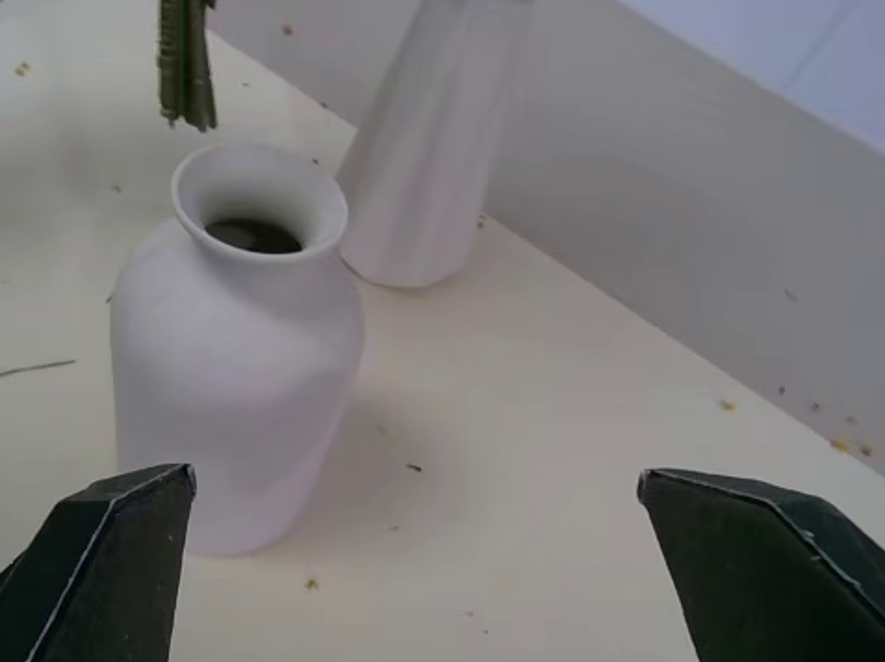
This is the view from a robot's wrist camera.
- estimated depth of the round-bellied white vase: 8.2 inches
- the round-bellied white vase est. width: 2.9 inches
